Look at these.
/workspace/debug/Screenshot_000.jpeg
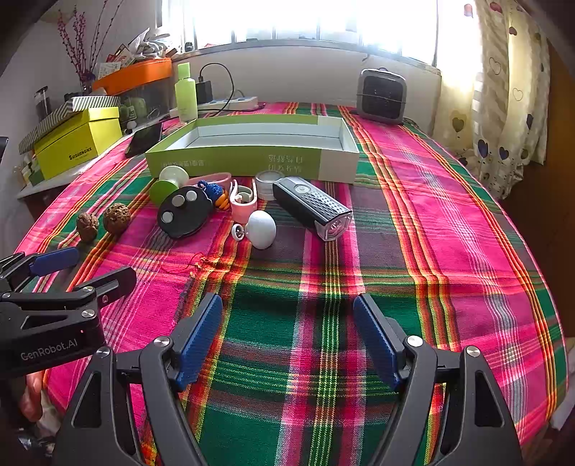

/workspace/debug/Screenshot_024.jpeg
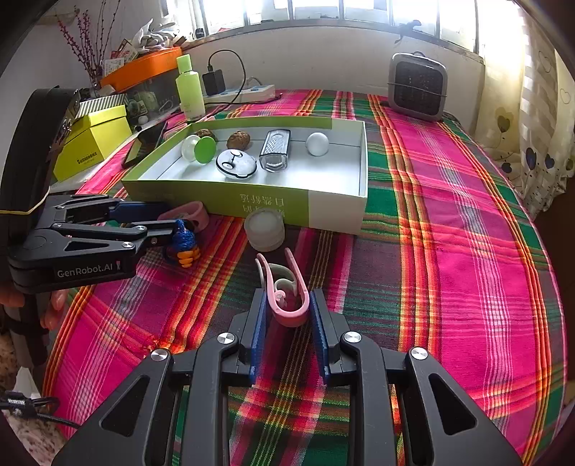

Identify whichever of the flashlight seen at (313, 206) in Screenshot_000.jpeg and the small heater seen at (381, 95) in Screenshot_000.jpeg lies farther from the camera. the small heater
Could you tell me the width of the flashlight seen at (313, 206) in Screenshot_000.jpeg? 0.030 metres
